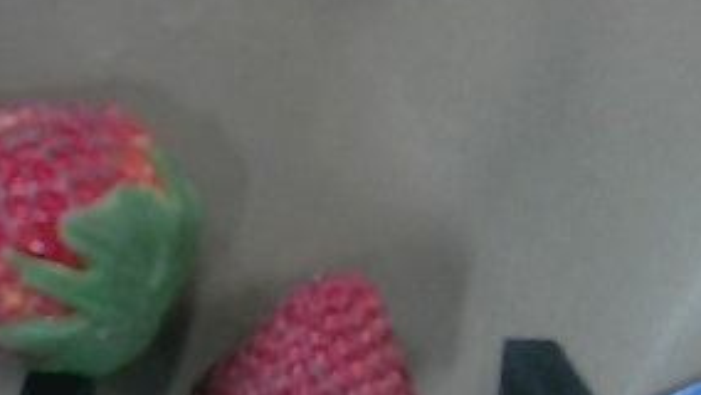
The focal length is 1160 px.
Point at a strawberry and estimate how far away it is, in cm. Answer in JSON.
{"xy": [55, 225], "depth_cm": 12.3}
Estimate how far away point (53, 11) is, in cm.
14.2
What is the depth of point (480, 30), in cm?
14.4
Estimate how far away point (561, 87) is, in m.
0.147
